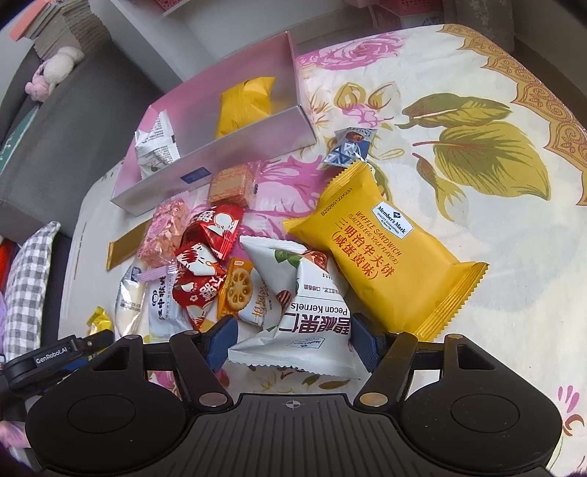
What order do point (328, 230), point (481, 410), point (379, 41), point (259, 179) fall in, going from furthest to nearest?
point (379, 41) > point (259, 179) > point (328, 230) > point (481, 410)

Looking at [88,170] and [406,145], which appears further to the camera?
[88,170]

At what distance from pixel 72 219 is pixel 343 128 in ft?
2.03

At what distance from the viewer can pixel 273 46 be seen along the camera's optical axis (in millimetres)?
294

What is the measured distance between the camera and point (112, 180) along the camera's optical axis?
388 millimetres

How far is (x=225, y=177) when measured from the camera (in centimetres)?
23.2

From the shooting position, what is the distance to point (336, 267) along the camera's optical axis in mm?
157

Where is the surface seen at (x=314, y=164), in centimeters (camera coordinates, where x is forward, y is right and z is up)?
(22.6, 1.7, 7.5)

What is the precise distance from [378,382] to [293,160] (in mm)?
210

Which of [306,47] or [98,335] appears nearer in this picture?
[98,335]

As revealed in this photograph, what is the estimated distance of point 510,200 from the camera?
0.494ft

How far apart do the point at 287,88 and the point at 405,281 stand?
0.27 metres

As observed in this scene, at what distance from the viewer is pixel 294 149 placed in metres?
0.24

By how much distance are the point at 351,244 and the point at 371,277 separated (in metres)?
0.02

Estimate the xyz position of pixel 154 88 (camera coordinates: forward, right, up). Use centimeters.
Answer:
(88.3, -58.4, 68.8)

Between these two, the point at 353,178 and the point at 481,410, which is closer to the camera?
the point at 481,410

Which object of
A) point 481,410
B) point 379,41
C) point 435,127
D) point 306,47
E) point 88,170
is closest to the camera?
point 481,410

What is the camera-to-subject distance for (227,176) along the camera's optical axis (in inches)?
9.09

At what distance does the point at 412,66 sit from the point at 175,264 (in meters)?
0.32

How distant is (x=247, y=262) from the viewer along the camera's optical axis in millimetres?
197

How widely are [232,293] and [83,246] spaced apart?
1.163 ft

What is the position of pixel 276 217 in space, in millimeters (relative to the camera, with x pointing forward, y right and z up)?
(219, -14, 29)

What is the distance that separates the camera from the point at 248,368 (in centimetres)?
18.0
